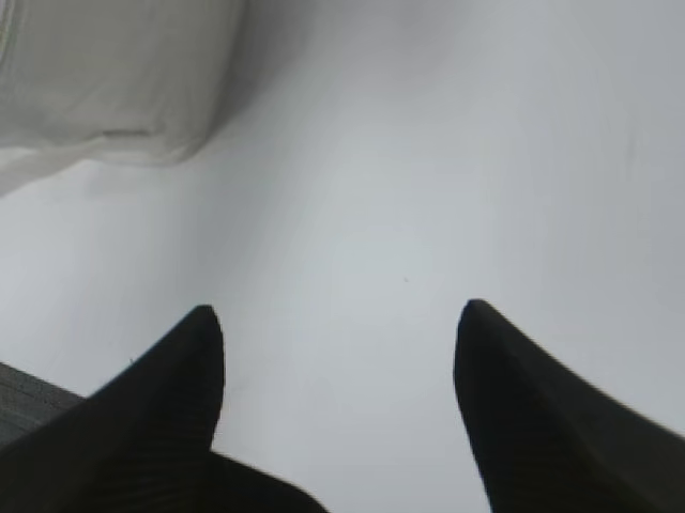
If I'm looking through this camera, how far away is pixel (553, 148) in mm? Roughly is fine. -> About 228 mm
Looking at this photo, is pixel (632, 248) or pixel (193, 409) farther from where the picture was taken? -> Pixel (632, 248)
Depth estimate for pixel (559, 77), please. Measure in mm. Roughly is fine. -> About 224 mm
Pixel (408, 343) and pixel (564, 373): which one is nearer to the camera? -> Pixel (564, 373)
Measure pixel (564, 373) to pixel (196, 329), straight line. Measure in mm. Roughly is fine. -> About 68 mm
From where this photo was taken, how far away is pixel (196, 329) in mm? Roughly is fine. -> About 104 mm
Can you measure pixel (553, 148) to pixel (632, 248) in mm? Roughly is fine. -> About 53 mm
